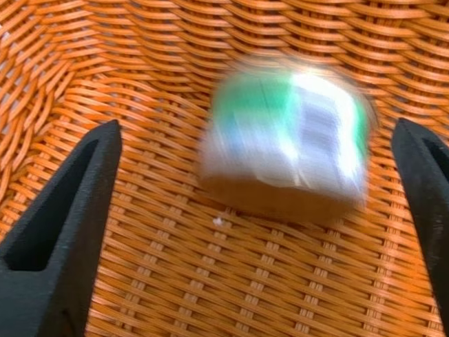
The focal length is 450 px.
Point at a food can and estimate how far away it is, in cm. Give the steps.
Position in the image: (284, 143)
Edge pixels: (208, 120), (368, 158)
Size in the image = sqrt((368 - 208)^2 + (158 - 120)^2) = 164 px
Actual size: about 6.1 cm
Distance from the camera = focal length * actual size / size in the image = 450 * 6.1 / 164 = 16.7 cm
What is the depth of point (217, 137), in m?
0.165
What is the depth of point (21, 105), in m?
0.211
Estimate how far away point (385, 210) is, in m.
0.198
